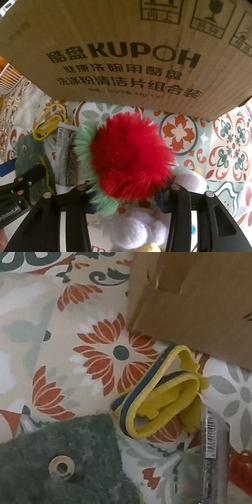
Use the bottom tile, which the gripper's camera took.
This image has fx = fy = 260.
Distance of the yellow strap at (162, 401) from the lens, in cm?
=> Its depth is about 13.0 centimeters.
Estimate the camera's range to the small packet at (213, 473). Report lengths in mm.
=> Maybe 122 millimeters.
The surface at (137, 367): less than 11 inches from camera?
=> yes
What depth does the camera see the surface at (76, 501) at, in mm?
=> The camera is 90 millimeters from the surface at (76, 501).
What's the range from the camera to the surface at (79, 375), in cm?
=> 14.4 centimeters or so.
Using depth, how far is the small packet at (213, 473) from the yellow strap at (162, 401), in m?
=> 0.045 meters
